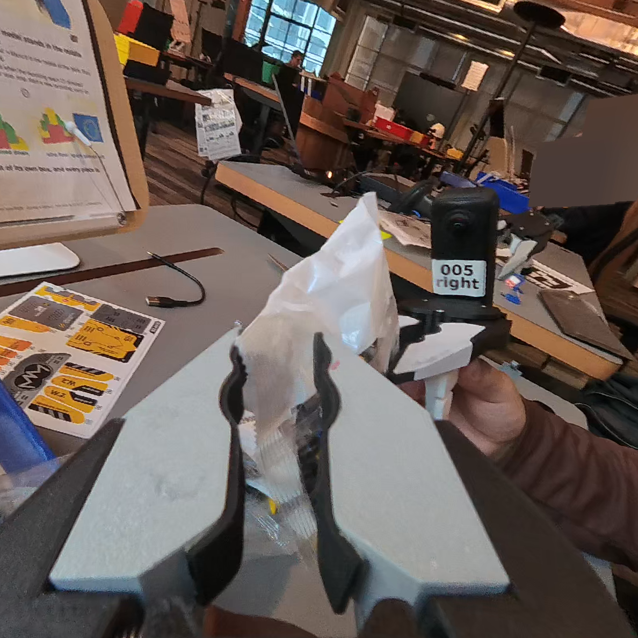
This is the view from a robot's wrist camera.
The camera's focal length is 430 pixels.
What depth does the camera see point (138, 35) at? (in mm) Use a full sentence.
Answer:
The distance from the camera to point (138, 35) is 4034 mm.
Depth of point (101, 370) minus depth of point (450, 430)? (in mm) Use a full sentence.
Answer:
Seen from the camera, point (101, 370) lies further off than point (450, 430) by about 259 mm.
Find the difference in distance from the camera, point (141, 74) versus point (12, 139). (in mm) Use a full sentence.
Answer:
Point (141, 74) is more remote from the camera than point (12, 139) by 1555 mm.
